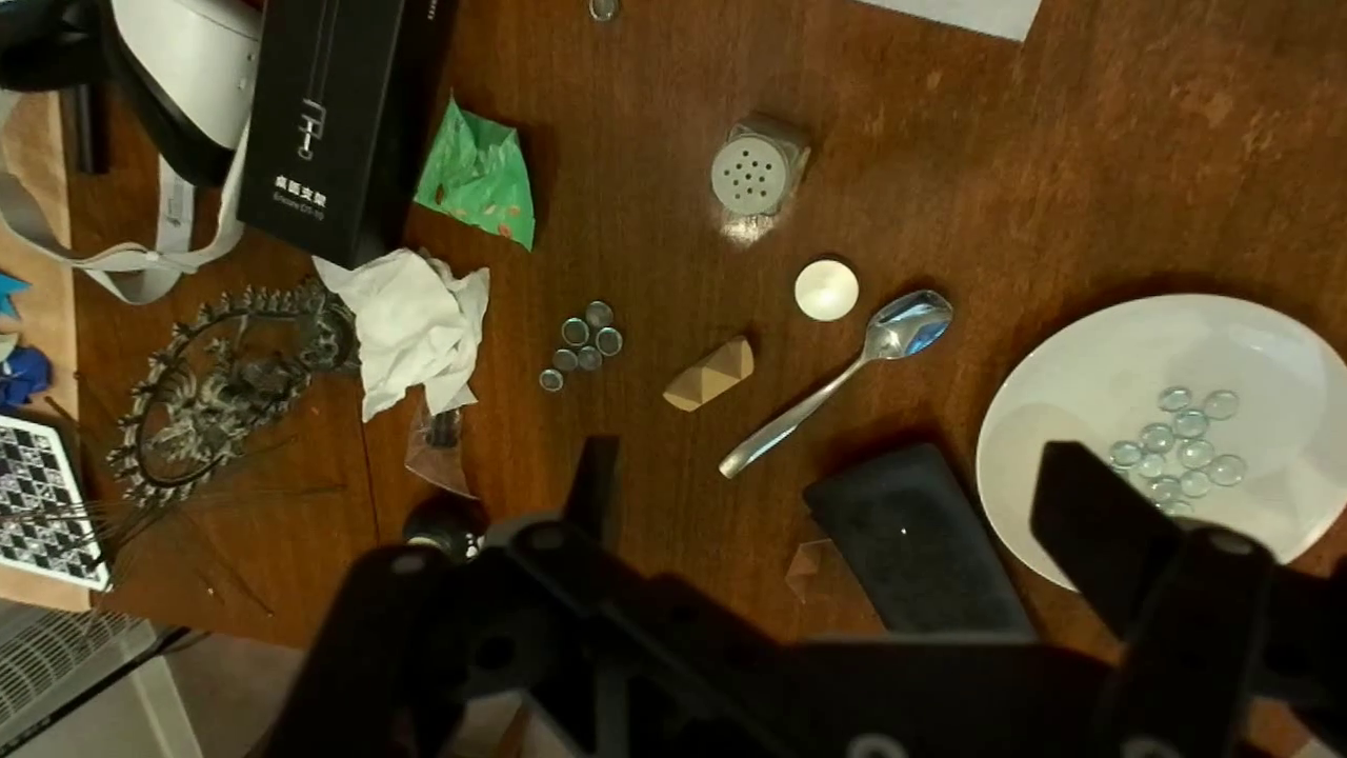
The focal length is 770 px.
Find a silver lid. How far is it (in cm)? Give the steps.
Location: (826, 290)
Edge pixels: (793, 290), (859, 290)
Span in pixels = 859 - 793 = 66 px
Real span: about 4.2 cm
Depth = focal length * real span / span in pixels = 770 * 4.2 / 66 = 49.0 cm
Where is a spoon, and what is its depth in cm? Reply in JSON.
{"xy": [890, 334], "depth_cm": 50.3}
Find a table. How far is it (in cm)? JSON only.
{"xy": [947, 190], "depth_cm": 48.2}
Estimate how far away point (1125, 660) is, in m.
0.085
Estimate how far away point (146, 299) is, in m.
0.593
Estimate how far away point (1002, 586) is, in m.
0.551
